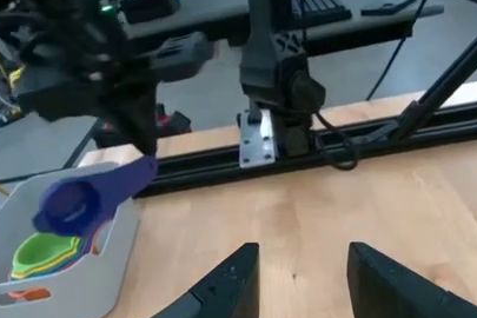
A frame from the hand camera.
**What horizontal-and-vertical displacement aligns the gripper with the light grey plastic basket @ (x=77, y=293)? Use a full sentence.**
For a straight-on approach to the light grey plastic basket @ (x=77, y=293), shift the end effector 18.9 centimetres left and 14.8 centimetres down.

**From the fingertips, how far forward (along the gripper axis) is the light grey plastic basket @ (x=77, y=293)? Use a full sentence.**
To be level with the light grey plastic basket @ (x=77, y=293), the gripper must still advance 20.6 centimetres.

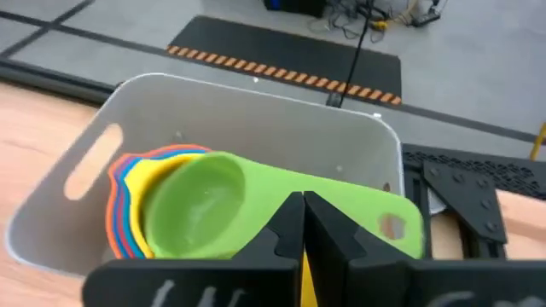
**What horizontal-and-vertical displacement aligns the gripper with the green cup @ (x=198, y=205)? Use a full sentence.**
For a straight-on approach to the green cup @ (x=198, y=205), shift the end effector 5.2 centimetres left and 2.4 centimetres down.

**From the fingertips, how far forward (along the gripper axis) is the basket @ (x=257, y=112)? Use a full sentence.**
To be level with the basket @ (x=257, y=112), the gripper must still advance 10.6 centimetres.

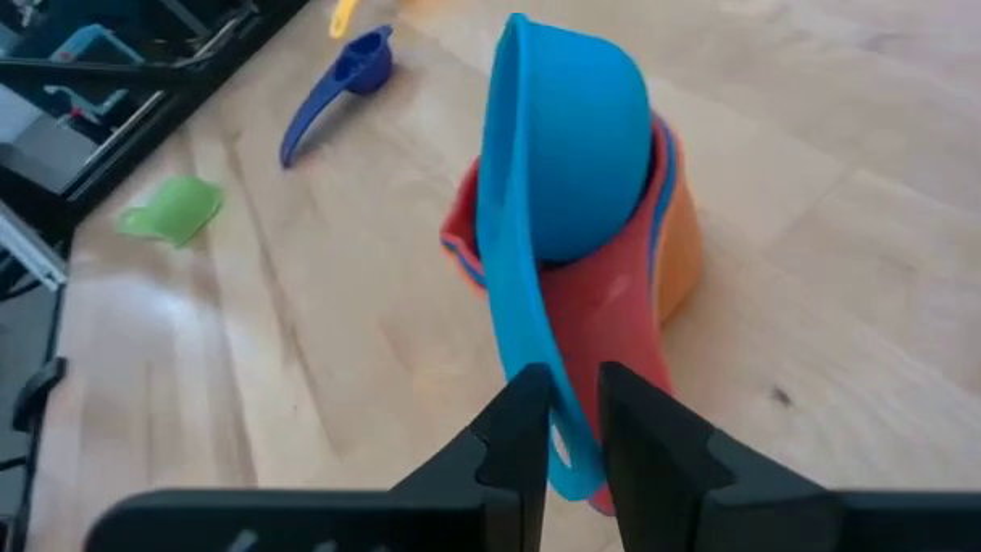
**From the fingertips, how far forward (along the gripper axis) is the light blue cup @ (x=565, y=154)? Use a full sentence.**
To be level with the light blue cup @ (x=565, y=154), the gripper must still advance 3.8 centimetres.

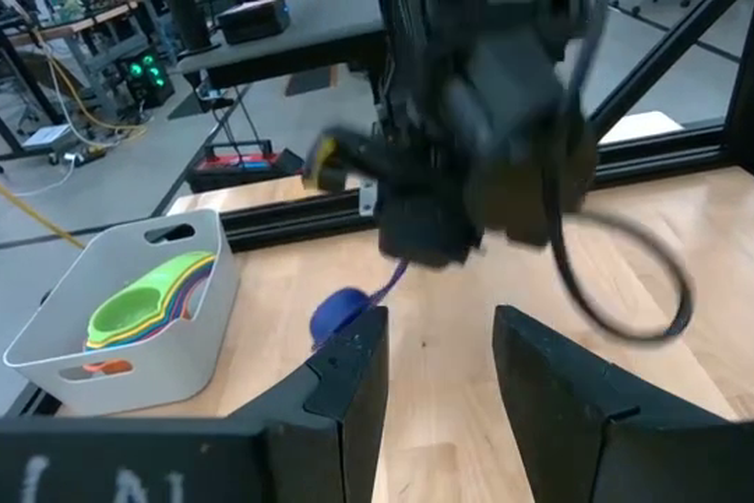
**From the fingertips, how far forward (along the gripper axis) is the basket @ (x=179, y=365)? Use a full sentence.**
To be level with the basket @ (x=179, y=365), the gripper must still advance 21.1 centimetres.

